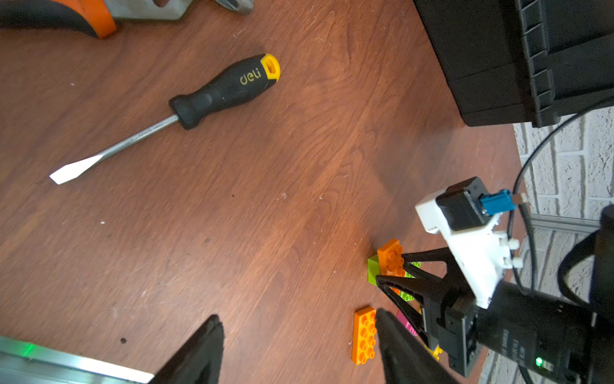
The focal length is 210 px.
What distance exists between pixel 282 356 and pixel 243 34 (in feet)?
0.973

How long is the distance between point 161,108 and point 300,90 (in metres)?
0.124

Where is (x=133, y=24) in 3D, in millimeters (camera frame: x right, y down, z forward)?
(-114, -108, 144)

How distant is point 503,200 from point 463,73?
254 mm

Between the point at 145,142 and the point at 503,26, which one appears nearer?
the point at 145,142

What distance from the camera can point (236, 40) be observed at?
18.0 centimetres

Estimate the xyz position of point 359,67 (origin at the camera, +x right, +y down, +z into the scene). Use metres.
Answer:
(0.068, -0.143, 0.256)

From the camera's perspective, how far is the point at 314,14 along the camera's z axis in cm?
21.8

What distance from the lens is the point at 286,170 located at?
0.706 feet

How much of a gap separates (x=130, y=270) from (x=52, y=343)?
56mm

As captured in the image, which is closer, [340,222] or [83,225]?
[83,225]

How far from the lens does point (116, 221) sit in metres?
0.149

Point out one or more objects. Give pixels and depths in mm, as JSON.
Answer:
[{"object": "screwdriver", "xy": [225, 90], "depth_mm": 158}]

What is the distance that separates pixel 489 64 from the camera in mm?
305

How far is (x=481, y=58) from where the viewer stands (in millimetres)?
305

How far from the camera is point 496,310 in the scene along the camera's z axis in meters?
0.193

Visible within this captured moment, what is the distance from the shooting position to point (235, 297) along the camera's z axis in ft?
0.652

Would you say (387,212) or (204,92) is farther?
(387,212)
